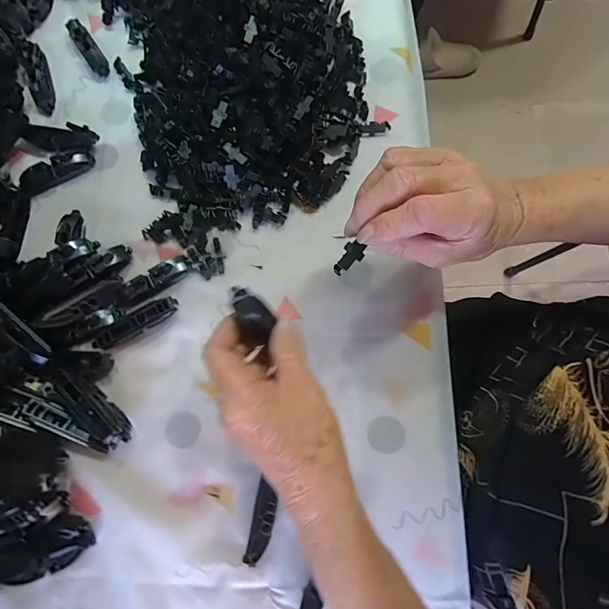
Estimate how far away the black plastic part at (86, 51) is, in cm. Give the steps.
Edge pixels: (69, 20), (107, 77)
Physical span ≈ 7.5 cm
Apparent span = √((107 - 69)² + (77 - 20)²) = 69 px
Focal length ≈ 380 px
Depth = focal length × physical span / apparent span = 380 × 7.5 / 69 = 41.3 cm
